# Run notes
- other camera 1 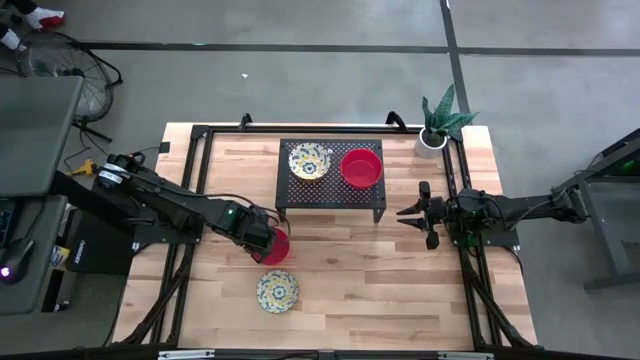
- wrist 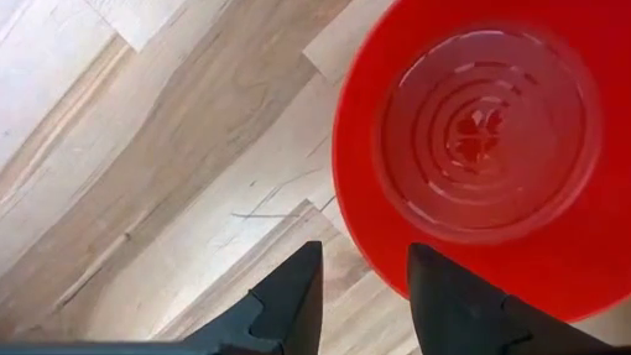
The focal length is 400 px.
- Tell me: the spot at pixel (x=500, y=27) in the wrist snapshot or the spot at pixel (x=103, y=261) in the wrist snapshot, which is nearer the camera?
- the spot at pixel (x=500, y=27) in the wrist snapshot
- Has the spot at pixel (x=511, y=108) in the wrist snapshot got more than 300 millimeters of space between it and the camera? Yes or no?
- no
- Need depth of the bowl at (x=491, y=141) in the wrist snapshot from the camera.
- roughly 173 millimeters
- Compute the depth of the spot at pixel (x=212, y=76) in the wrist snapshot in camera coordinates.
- roughly 179 millimeters
